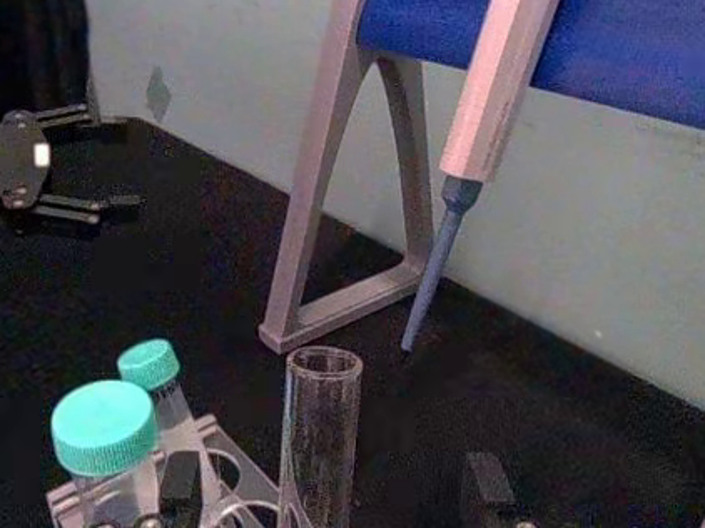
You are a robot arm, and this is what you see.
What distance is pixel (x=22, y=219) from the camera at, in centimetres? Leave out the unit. 37.5
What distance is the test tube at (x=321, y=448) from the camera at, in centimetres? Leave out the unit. 15.2
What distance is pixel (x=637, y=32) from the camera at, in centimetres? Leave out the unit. 27.7
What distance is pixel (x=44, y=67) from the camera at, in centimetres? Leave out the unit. 93.5
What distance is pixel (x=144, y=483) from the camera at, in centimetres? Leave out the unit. 22.7
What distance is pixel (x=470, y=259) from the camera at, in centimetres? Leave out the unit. 54.0
